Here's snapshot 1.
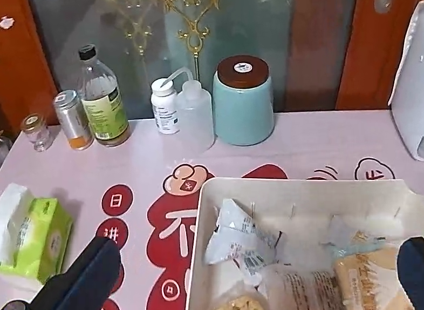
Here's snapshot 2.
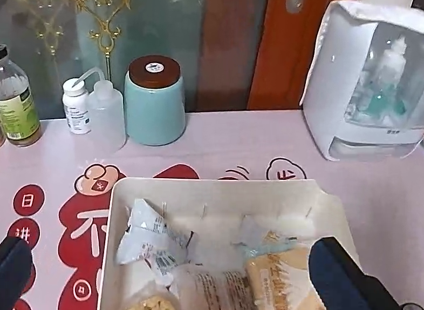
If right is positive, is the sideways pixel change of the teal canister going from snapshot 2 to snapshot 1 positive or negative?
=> positive
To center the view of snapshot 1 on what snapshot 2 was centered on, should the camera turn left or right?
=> right
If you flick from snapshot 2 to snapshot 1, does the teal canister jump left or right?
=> right
